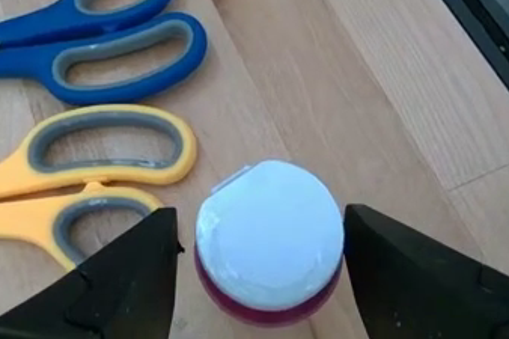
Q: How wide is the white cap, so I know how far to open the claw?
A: 0.026 metres
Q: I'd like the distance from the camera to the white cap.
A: 0.085 metres
